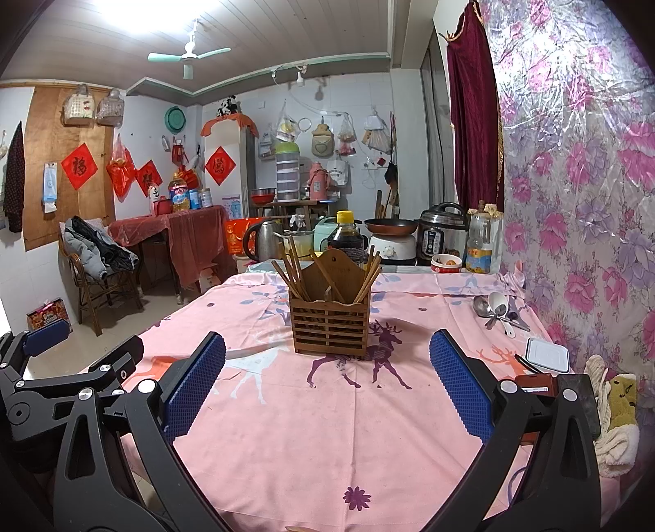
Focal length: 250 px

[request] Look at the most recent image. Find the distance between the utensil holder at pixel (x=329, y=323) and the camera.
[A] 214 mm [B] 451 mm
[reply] [B]
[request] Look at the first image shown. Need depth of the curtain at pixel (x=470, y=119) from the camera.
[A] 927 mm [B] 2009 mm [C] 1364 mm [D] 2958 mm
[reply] [A]
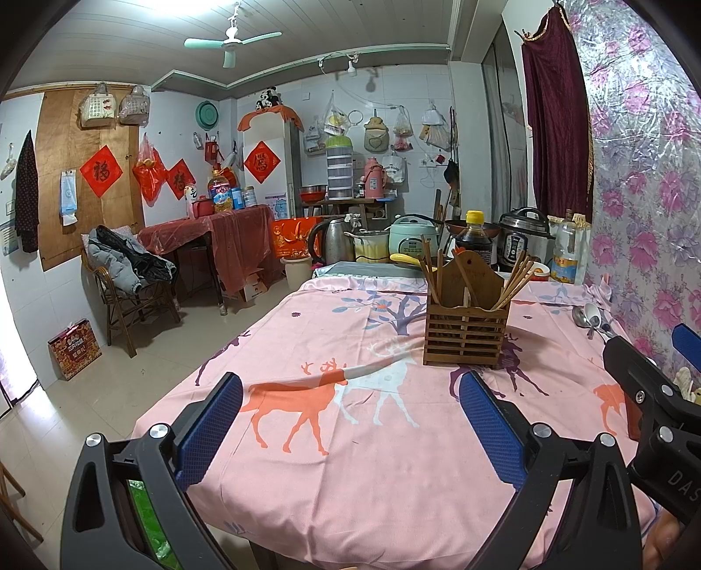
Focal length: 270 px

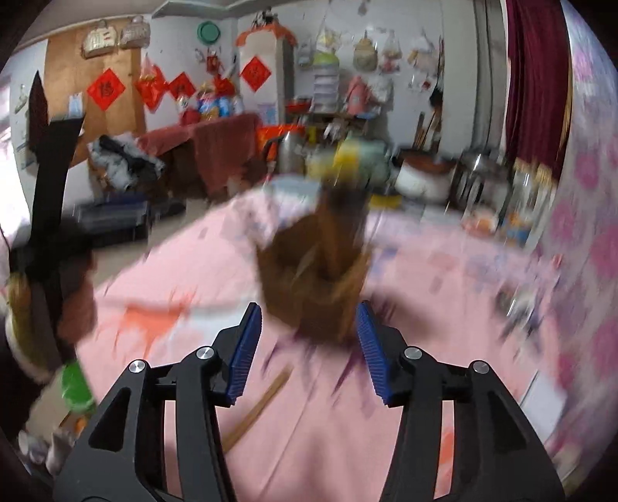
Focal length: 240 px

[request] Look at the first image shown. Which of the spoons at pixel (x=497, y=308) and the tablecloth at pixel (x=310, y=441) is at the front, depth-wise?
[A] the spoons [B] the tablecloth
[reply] [B]
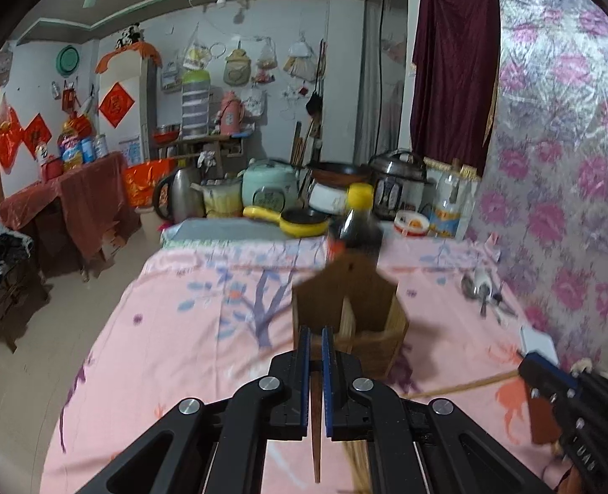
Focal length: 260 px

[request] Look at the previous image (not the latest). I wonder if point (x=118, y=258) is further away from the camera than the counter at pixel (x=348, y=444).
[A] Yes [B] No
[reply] [A]
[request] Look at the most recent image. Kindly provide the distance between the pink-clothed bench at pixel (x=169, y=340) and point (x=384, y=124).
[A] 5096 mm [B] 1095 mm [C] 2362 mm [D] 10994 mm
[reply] [C]
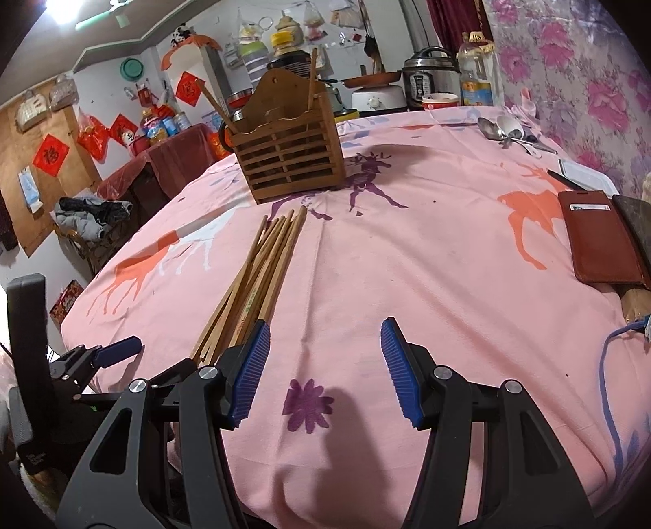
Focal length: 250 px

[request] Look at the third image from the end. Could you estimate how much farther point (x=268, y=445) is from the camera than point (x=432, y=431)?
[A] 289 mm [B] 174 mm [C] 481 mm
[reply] [B]
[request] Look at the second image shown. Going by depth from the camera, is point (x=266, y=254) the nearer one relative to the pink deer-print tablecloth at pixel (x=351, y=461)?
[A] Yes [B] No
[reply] [B]
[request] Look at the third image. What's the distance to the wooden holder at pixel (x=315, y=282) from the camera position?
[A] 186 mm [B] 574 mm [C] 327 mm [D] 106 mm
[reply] [C]
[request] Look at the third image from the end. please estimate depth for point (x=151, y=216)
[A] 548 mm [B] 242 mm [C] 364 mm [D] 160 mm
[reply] [D]
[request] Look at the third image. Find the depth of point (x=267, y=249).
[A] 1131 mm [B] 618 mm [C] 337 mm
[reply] [C]
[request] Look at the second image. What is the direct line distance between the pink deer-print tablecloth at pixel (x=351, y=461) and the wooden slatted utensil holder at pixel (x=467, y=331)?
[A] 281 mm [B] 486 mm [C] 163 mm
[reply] [A]
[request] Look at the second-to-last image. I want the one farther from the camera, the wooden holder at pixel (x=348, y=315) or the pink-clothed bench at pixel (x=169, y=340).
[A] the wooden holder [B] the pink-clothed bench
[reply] [B]
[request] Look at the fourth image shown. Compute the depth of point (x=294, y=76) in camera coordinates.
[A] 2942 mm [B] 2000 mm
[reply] [B]
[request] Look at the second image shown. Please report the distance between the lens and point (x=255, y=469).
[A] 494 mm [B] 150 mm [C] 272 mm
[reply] [C]
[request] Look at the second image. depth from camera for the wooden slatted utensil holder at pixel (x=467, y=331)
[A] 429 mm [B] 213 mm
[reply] [A]
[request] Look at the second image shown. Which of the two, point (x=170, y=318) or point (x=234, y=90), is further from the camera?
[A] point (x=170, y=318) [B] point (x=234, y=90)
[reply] [B]
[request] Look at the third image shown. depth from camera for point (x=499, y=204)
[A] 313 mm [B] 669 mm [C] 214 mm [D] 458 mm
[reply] [B]
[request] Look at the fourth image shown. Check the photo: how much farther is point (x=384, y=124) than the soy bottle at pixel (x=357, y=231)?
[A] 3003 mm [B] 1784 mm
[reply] [B]
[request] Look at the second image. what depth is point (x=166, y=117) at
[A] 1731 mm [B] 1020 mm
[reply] [A]
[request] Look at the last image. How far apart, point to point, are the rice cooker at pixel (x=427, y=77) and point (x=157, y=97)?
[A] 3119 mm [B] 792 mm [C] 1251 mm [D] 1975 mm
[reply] [A]
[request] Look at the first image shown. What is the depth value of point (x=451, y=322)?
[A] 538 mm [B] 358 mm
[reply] [A]
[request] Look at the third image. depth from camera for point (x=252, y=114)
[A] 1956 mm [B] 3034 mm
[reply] [A]
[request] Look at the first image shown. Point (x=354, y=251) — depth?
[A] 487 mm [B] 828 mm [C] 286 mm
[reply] [A]
